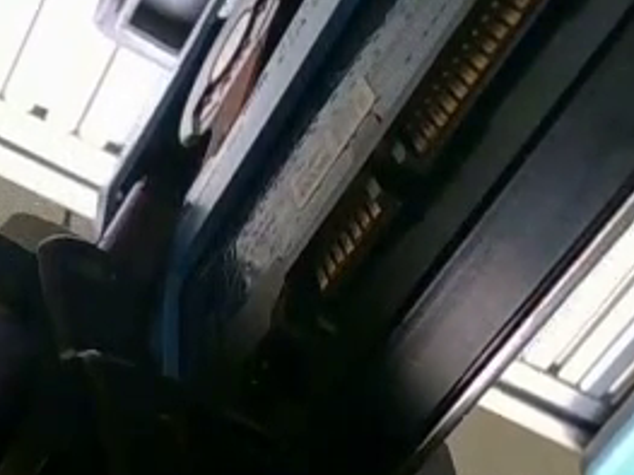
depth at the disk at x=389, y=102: 109 millimetres
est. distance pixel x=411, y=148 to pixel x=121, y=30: 356 millimetres
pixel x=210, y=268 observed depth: 130 millimetres
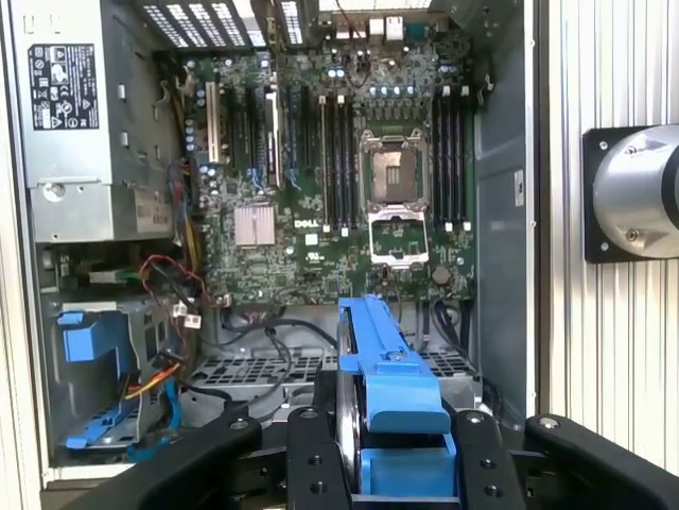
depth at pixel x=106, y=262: 401 millimetres
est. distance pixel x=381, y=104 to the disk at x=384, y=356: 396 millimetres
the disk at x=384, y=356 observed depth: 128 millimetres
